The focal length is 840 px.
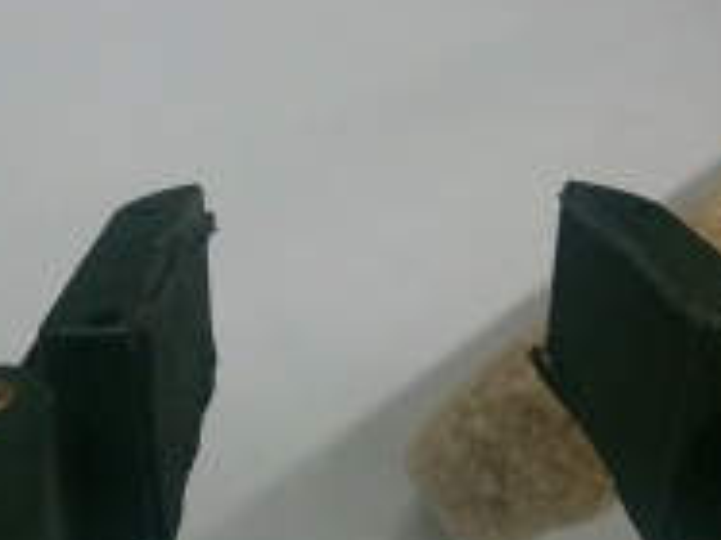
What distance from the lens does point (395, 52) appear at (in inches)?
13.79

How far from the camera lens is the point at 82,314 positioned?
81mm

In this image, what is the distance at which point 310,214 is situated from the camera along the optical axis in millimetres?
272

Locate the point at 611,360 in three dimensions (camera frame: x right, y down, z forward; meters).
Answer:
(0.028, 0.010, 0.096)

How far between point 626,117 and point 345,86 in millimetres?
118

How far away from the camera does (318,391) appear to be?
225 millimetres

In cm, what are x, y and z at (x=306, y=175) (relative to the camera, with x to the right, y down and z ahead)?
(-1.9, -3.2, 28.4)

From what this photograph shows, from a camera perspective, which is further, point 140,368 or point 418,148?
point 418,148

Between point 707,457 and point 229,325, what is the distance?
16.7cm

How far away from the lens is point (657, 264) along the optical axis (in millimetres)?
89

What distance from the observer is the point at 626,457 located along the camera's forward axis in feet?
0.306

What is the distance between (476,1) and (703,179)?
0.447ft

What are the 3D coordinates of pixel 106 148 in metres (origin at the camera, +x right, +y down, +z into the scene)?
(-0.084, -0.040, 0.274)

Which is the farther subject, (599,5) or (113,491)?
(599,5)

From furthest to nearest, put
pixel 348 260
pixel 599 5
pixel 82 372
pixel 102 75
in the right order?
pixel 599 5, pixel 102 75, pixel 348 260, pixel 82 372

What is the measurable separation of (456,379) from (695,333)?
15.9cm

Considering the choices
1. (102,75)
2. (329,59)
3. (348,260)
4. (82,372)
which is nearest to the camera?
(82,372)

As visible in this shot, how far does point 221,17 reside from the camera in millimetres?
341

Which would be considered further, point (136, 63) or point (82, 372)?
point (136, 63)

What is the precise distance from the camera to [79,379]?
0.258 feet

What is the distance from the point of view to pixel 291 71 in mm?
325

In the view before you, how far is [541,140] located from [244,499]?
191 millimetres

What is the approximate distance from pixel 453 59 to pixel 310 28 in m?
0.061
